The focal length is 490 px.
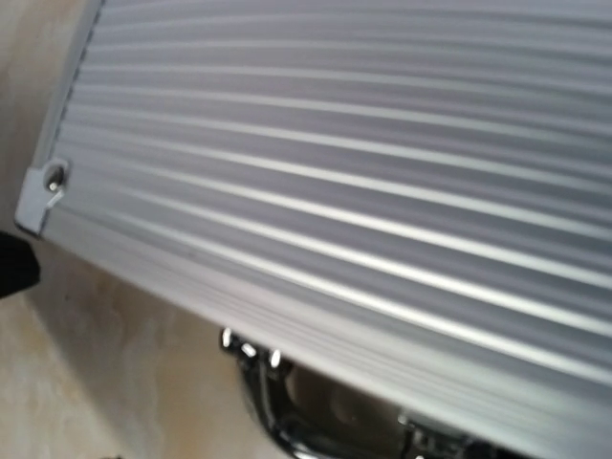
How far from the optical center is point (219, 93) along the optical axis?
0.080 meters

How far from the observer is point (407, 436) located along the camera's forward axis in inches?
4.37

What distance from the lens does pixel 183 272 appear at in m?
0.078

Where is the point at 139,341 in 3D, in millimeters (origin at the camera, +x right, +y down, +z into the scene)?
(-58, 40, 169)

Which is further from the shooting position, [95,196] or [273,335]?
[95,196]

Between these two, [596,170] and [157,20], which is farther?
[157,20]

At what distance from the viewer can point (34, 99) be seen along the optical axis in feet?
0.800

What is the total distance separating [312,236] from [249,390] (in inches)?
2.63

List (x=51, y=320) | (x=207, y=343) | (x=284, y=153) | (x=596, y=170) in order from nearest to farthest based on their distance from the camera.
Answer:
1. (x=596, y=170)
2. (x=284, y=153)
3. (x=207, y=343)
4. (x=51, y=320)

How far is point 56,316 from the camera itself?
199 millimetres

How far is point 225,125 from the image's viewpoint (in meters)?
0.078

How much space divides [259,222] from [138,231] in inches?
1.06

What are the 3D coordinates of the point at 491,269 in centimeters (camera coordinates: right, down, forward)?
(2.2, 0.4, 5.3)

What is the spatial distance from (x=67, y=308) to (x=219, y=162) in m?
0.153

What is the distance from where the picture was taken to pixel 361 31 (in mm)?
67

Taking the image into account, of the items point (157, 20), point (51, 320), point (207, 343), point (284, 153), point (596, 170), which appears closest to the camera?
point (596, 170)

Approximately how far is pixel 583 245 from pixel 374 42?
0.038m

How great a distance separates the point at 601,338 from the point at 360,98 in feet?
0.139

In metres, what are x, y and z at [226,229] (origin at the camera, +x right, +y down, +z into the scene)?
(-0.012, 0.000, 0.075)

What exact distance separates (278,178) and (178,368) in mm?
108

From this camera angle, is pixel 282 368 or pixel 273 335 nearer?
pixel 273 335

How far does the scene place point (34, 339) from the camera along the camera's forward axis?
8.14 inches

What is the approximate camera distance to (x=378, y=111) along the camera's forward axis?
0.209ft
